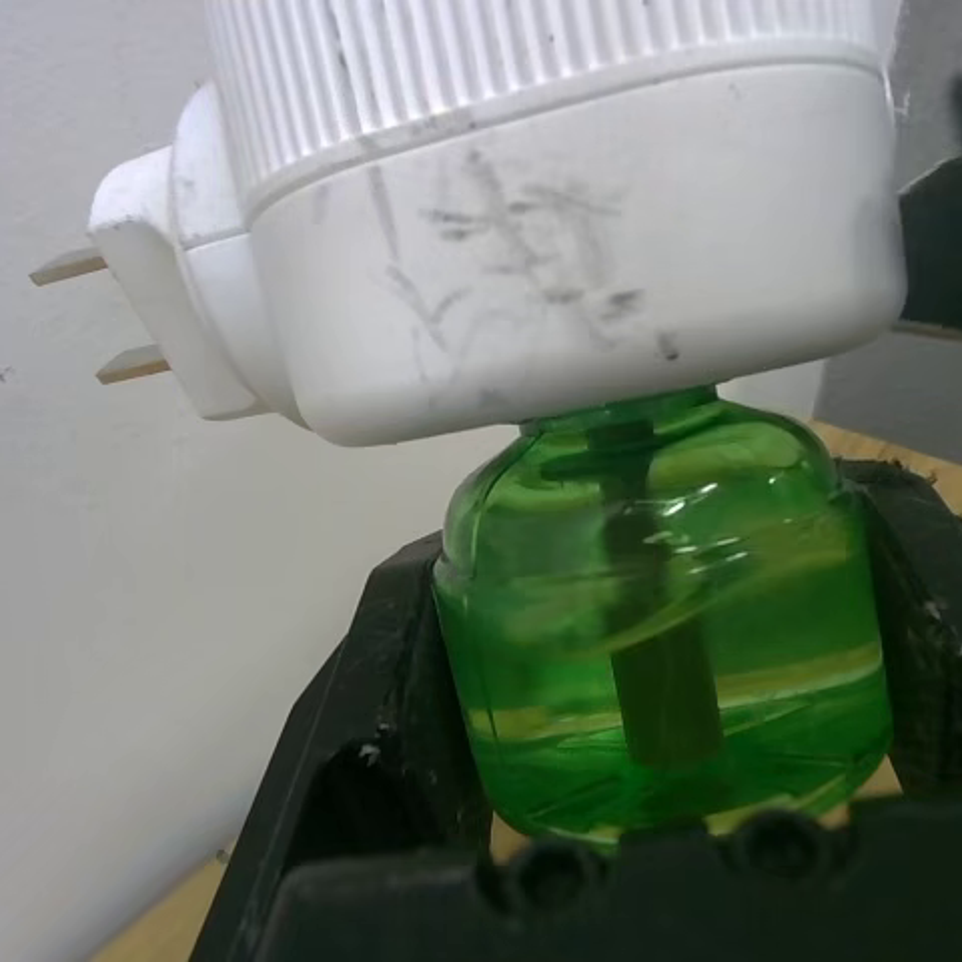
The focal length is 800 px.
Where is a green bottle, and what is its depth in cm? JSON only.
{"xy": [664, 612], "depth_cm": 6.9}
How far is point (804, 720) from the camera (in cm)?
7.1
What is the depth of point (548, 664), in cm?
7.0
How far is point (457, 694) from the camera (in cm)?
7.7
